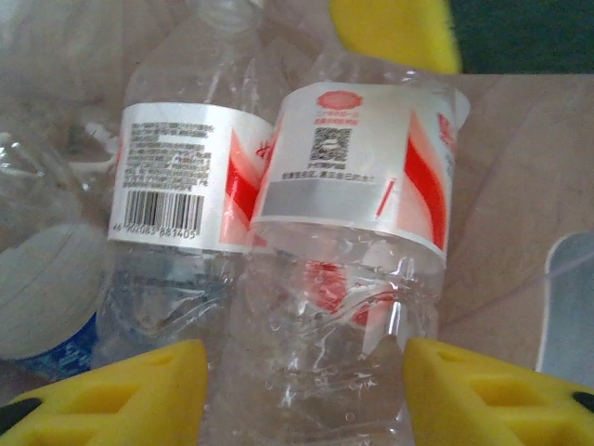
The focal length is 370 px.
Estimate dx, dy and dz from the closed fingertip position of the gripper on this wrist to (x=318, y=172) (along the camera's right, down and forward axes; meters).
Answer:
(0.004, -0.049, 0.008)

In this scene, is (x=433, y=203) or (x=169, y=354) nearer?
(x=169, y=354)

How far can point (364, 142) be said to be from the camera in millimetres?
101

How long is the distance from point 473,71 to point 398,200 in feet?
0.12

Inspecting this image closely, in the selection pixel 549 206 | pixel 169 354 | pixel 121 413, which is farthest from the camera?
pixel 549 206

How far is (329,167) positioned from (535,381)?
0.07 meters

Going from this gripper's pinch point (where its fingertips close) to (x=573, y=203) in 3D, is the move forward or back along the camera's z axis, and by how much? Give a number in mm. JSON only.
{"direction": "forward", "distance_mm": 63}

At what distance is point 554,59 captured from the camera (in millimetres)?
73

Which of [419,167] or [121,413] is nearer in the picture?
[121,413]

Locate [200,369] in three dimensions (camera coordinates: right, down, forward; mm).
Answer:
(-24, 37, 91)

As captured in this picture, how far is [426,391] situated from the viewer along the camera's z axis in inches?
3.03

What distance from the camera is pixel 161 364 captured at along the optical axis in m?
0.08

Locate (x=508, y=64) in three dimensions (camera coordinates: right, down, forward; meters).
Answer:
(0.044, -0.033, 0.076)

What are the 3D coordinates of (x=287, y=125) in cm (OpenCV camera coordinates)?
(-0.3, -3.0, 11.3)

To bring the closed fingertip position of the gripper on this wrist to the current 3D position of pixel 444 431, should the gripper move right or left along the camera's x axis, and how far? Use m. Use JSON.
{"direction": "right", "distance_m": 0.026}

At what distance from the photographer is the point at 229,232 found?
119mm

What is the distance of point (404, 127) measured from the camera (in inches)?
4.01

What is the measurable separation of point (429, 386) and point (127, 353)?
0.10 m

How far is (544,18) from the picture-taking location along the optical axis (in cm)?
6.9

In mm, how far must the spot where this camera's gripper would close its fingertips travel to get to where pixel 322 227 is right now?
34

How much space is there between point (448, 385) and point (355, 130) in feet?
0.22

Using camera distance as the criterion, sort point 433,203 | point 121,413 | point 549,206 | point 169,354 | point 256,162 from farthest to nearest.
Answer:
point 549,206, point 256,162, point 433,203, point 169,354, point 121,413

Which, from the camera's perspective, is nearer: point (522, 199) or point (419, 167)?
point (419, 167)

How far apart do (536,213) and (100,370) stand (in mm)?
172

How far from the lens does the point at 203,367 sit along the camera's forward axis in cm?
9.3

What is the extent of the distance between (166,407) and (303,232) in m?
0.05

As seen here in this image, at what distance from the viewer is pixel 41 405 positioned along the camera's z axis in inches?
2.46
